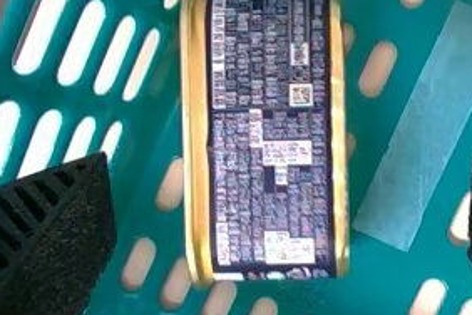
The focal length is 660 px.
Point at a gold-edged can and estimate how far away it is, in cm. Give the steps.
Location: (275, 129)
Edges: (181, 137), (345, 132)
Span in the image = sqrt((345 - 181)^2 + (137 - 132)^2) = 164 px
True span: about 5.1 cm
Distance from the camera = focal length * true span / span in the image = 660 * 5.1 / 164 = 20.5 cm
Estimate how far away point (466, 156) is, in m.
0.255
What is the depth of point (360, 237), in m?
0.258
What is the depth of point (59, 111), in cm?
19.2
